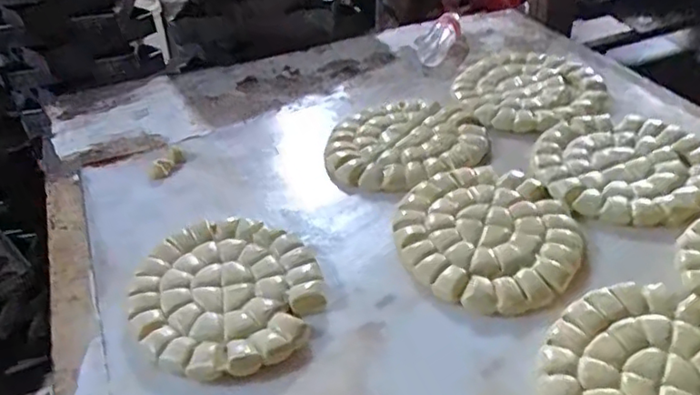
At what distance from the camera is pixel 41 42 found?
2.00 m

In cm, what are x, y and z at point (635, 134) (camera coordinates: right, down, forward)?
(51.9, -11.5, 112.0)

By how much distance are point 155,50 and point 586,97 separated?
1433 mm

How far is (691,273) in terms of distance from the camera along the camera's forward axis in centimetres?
83.4

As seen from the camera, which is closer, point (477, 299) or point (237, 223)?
point (477, 299)

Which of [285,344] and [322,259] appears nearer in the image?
[285,344]

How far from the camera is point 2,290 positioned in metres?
2.04

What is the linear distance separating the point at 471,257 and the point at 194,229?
0.44m

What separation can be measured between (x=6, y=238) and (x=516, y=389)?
1957 mm

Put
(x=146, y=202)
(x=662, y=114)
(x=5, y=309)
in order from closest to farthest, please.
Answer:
(x=146, y=202)
(x=662, y=114)
(x=5, y=309)

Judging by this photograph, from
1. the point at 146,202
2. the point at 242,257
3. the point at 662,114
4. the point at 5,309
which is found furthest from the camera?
the point at 5,309

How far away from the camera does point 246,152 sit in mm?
1170

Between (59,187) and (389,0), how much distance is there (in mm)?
1789

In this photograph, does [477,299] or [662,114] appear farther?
[662,114]

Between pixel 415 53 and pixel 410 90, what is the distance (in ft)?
0.32

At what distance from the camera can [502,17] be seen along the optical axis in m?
1.71

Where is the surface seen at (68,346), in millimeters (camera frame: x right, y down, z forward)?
(-388, 205, 852)

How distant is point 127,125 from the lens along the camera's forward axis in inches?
52.16

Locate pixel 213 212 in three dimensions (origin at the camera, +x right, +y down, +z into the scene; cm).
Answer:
(-22.8, 2.5, 103.0)

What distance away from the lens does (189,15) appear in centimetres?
160.9

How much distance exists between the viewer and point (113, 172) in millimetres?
1147

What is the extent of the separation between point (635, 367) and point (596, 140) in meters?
0.51

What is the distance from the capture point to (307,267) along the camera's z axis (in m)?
0.89
